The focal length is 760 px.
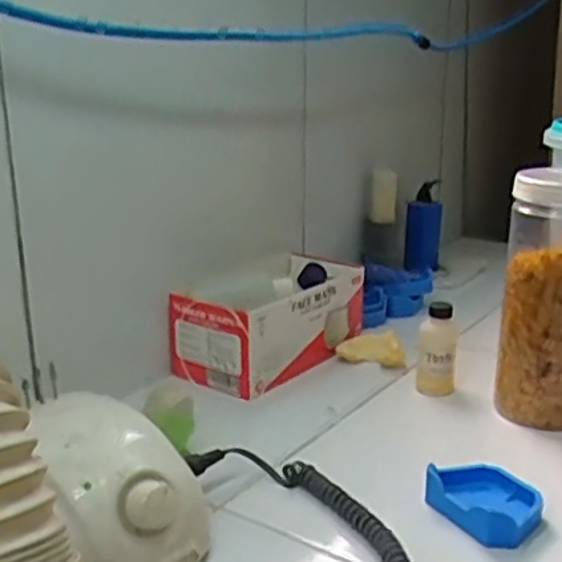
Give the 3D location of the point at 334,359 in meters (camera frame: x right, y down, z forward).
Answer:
(0.056, 0.082, 0.791)

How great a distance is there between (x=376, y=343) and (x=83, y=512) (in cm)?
41.4

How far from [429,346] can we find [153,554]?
14.09 inches

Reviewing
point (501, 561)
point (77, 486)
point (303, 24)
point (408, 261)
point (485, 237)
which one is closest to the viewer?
point (77, 486)

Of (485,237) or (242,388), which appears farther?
(485,237)

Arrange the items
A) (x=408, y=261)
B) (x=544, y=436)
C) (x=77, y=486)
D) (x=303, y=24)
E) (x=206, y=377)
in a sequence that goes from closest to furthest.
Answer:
(x=77, y=486) → (x=544, y=436) → (x=206, y=377) → (x=303, y=24) → (x=408, y=261)

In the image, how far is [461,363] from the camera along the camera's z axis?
845 mm

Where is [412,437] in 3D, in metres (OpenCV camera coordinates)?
(0.112, 0.134, 0.645)

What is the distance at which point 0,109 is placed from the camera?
0.570 meters

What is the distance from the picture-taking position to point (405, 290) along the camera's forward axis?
3.095ft

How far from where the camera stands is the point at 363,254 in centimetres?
107.4

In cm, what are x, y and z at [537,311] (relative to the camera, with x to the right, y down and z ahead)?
(20.9, 2.5, 61.9)

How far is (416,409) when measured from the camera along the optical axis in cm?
68.9

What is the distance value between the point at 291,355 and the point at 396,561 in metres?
0.299

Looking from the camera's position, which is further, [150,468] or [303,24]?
[303,24]

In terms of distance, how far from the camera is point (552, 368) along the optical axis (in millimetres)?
659

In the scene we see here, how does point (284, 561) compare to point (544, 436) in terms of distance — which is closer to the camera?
point (284, 561)

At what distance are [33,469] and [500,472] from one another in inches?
14.77

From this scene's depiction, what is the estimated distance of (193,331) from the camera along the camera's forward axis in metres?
0.730

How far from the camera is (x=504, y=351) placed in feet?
2.177

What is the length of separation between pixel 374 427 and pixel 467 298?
448 millimetres

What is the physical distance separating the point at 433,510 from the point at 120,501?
0.225m

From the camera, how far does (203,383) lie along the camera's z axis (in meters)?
0.734
